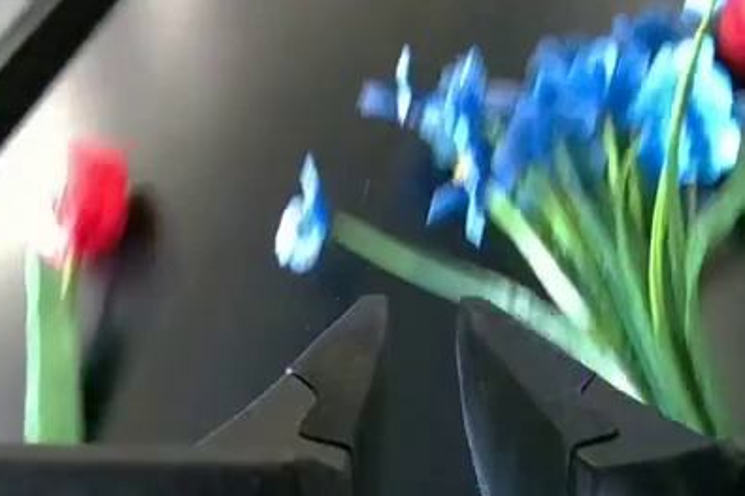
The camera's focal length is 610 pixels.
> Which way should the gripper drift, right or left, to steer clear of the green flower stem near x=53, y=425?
right
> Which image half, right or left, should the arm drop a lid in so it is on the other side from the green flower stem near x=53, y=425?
right
